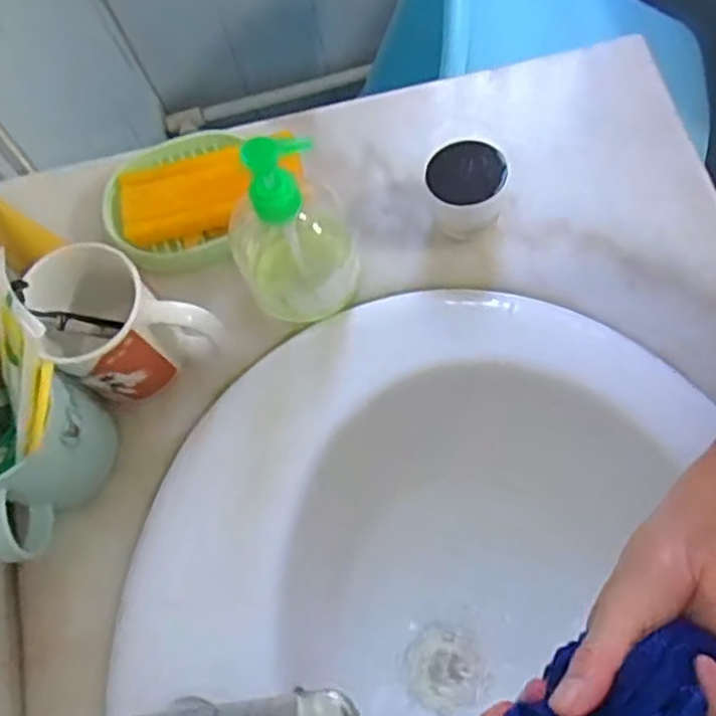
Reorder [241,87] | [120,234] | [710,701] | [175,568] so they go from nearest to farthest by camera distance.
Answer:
[710,701] → [175,568] → [120,234] → [241,87]

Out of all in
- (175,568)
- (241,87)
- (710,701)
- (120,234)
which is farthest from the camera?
(241,87)

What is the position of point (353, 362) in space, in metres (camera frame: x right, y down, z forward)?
(-0.003, 0.003, 0.548)

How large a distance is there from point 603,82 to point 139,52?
0.917m

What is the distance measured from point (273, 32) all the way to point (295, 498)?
106.3 cm

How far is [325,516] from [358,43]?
3.762 feet

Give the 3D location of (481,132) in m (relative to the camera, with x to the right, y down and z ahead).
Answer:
(0.099, -0.182, 0.608)

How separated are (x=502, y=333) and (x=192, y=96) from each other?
1066 mm

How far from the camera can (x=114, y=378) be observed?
1.721 feet

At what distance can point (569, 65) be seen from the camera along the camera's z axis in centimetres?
63.3

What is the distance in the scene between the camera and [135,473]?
571mm

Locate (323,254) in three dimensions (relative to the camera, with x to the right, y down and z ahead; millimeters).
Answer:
(-26, -80, 591)

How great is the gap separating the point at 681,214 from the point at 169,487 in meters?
0.432

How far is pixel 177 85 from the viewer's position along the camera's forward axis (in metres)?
1.377

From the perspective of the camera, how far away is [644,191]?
59.5 cm

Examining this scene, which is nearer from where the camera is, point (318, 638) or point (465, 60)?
point (318, 638)

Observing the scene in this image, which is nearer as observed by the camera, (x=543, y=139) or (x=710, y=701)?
(x=710, y=701)

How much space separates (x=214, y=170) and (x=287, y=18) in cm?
89.2

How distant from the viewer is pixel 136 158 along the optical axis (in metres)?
0.620

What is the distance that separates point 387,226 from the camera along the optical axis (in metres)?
0.605

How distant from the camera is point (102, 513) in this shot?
55.9cm

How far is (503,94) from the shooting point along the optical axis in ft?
2.066

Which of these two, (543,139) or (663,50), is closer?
(543,139)
